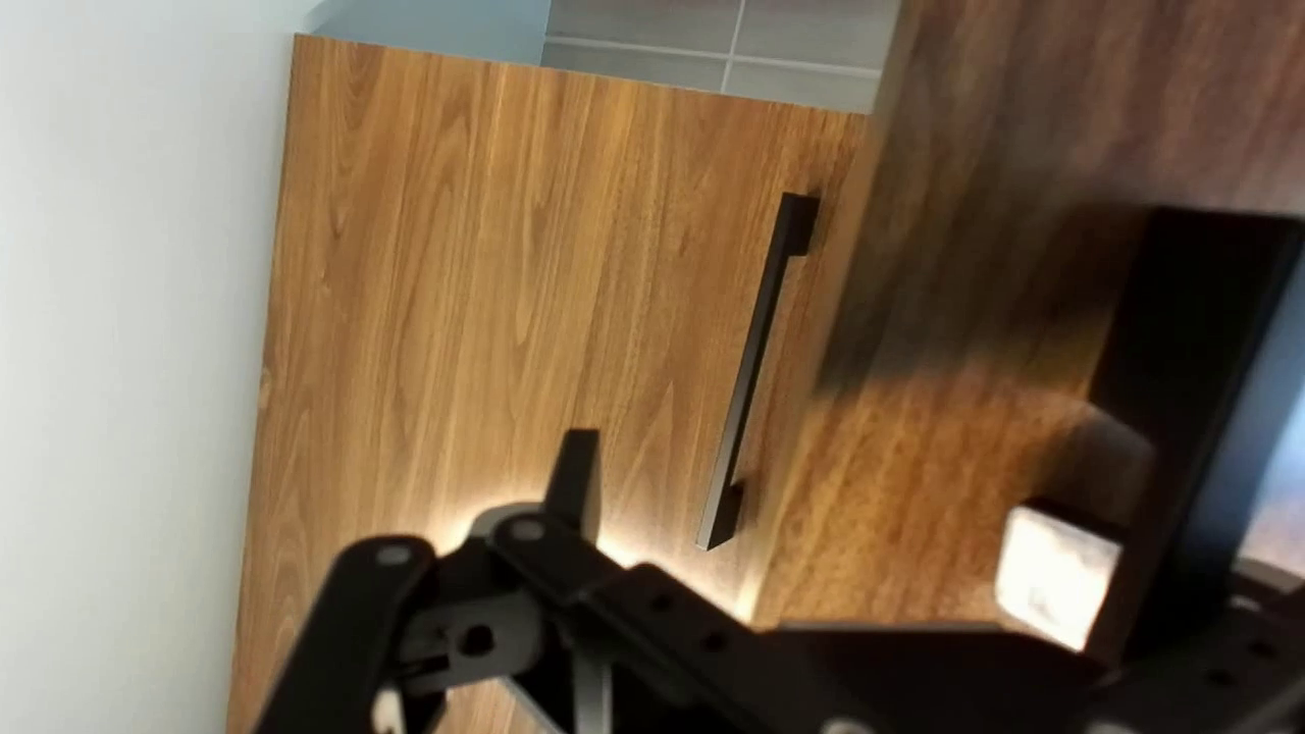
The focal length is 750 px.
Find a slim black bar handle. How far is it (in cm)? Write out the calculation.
Pixel: (754, 367)
Edge pixels: (713, 548), (802, 194)
Apparent size = √((802 − 713)² + (548 − 194)²) = 365 px
Actual size ≈ 21.8 cm
Distance = focal length × actual size ÷ apparent size = 750 × 21.8 ÷ 365 = 44.8 cm
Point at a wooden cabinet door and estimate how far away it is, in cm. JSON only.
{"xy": [490, 305], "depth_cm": 58.1}
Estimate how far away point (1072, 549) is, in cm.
13.5
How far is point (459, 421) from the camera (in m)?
0.61
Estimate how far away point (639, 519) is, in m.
0.52
